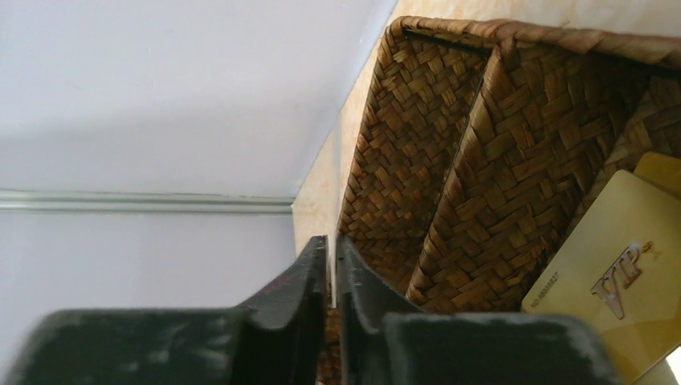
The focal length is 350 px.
**Question:** Which of the woven basket at <516, 108> and the gold card at <609, 282> is closer to the fingertips?
**Answer:** woven basket

